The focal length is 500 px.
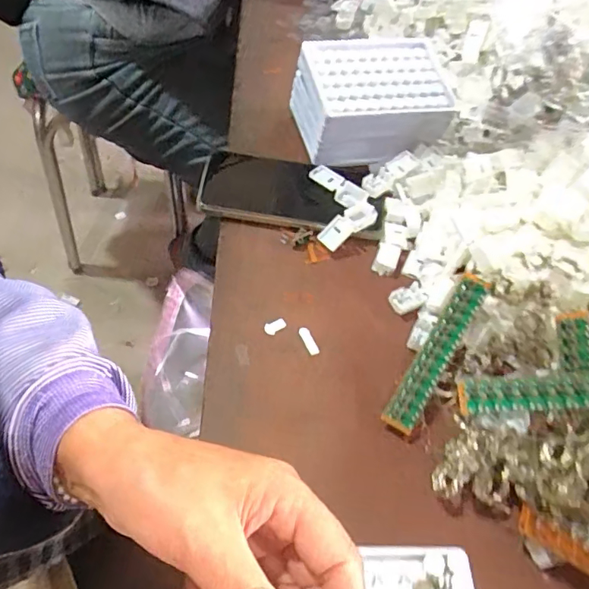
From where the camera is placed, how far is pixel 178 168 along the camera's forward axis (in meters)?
0.844

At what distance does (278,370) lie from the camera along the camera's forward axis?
1.229 feet

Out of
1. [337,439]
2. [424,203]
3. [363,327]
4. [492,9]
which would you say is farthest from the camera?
[492,9]

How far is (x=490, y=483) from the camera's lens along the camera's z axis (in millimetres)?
328

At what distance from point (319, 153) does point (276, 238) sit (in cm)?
10.0

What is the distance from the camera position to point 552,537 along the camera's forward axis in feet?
1.018

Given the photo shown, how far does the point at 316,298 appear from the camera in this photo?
1.366 feet

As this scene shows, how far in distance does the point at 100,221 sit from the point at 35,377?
4.346ft

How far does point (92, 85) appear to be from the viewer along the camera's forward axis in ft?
2.594

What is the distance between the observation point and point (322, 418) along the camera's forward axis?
0.366 m

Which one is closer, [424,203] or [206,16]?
[424,203]

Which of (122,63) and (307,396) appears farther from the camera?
(122,63)

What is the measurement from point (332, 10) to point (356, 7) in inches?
1.24

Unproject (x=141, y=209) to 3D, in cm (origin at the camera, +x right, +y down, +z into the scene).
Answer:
(-43.7, -23.6, 141.6)

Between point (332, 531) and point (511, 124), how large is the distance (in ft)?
1.286

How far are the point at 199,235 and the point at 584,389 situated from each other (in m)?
0.873

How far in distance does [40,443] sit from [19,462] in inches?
0.72

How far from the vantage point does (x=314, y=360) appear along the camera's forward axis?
1.258ft

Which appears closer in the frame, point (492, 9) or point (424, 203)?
point (424, 203)

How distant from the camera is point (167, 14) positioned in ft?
2.369

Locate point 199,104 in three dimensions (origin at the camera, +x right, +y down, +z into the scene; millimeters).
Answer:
(-149, -289, 785)

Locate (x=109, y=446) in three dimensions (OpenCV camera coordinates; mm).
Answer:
(-88, 72, 227)

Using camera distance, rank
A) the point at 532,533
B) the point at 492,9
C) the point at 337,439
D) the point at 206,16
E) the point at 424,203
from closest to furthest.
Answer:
1. the point at 532,533
2. the point at 337,439
3. the point at 424,203
4. the point at 492,9
5. the point at 206,16
